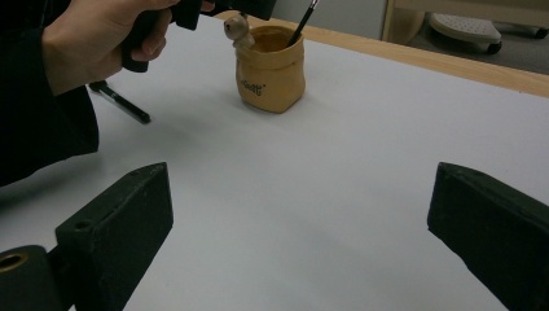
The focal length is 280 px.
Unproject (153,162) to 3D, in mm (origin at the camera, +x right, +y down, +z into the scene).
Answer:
(-128, 8, 298)

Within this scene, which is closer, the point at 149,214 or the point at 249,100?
the point at 149,214

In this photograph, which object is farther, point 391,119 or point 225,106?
point 225,106

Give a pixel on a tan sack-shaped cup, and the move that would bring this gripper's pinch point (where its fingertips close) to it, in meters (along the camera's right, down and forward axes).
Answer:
(268,71), offset (-0.015, -0.095, 0.188)

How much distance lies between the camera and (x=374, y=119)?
31.3 cm

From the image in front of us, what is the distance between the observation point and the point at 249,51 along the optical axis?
0.29m

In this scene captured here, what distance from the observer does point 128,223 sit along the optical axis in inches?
2.65

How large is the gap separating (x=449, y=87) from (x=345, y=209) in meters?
0.23

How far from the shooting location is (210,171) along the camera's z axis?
0.923ft

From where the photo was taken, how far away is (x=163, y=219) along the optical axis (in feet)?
0.28

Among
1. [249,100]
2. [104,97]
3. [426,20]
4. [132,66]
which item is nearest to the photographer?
[132,66]

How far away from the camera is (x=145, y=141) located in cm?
32.4

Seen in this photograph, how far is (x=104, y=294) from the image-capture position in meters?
0.06

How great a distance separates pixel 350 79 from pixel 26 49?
33.6 centimetres

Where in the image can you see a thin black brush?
(304,20)

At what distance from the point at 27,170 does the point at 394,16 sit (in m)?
1.54

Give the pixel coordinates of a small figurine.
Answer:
(238, 29)

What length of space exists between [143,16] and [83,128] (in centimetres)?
12.9

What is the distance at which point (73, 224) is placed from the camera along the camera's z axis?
0.189ft

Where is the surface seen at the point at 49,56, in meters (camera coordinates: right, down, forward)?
(-0.185, -0.081, 0.230)
